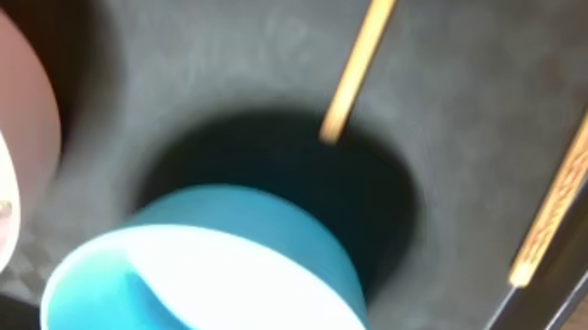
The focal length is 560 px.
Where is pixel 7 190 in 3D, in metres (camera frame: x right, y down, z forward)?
(-0.106, 0.010, 0.209)

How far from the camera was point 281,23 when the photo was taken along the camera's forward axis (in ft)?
0.587

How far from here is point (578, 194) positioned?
0.599 ft

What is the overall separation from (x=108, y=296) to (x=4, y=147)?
0.082 m

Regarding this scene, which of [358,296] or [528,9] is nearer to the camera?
[528,9]

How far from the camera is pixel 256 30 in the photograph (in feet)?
0.595

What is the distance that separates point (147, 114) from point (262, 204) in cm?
5.2

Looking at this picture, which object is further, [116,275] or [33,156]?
[116,275]

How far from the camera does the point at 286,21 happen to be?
178 millimetres

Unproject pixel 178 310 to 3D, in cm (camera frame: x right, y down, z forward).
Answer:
(-4.9, 6.2, 23.9)

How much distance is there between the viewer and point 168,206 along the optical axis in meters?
0.193

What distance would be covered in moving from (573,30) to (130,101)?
146 millimetres

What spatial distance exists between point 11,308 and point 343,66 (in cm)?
19.8

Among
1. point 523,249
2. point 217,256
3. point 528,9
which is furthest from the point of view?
point 217,256

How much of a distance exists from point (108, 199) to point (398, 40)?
12.8 cm

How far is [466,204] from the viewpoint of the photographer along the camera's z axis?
0.638ft

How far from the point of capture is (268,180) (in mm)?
206

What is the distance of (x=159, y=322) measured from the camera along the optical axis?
0.784 ft

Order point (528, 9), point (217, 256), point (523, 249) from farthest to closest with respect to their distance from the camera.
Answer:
point (217, 256) > point (523, 249) > point (528, 9)

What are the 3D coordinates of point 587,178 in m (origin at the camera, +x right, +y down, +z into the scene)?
(0.095, 0.005, 0.179)

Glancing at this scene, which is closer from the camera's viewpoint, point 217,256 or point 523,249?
point 523,249

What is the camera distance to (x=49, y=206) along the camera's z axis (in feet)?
0.758

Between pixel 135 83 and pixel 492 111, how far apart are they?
0.395ft
